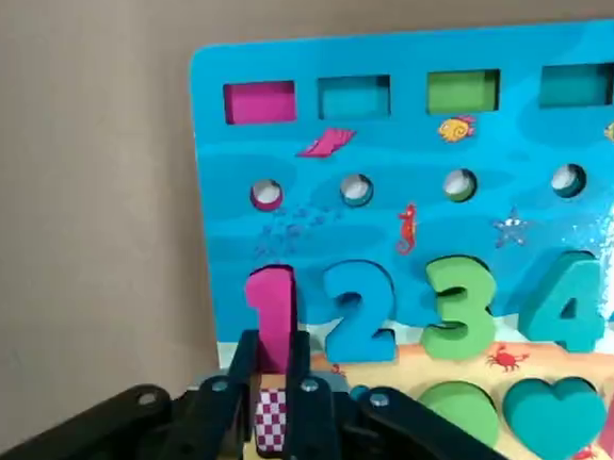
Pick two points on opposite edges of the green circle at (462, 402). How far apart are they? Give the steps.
True span ≈ 3.0 cm
Endpoints: (434, 385), (498, 426)
Apparent span = sqrt((498 - 434)^2 + (426 - 385)^2) = 76 px
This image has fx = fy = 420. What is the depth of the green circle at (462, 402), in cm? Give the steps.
Distance from the camera = focal length * true span / apparent span = 420 * 3.0 / 76 = 16.6 cm
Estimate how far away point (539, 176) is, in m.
0.147
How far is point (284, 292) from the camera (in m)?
0.149
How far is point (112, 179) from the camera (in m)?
0.159
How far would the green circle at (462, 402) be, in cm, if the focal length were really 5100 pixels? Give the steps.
Distance from the camera = focal length * true span / apparent span = 5100 * 3.0 / 76 = 201.3 cm
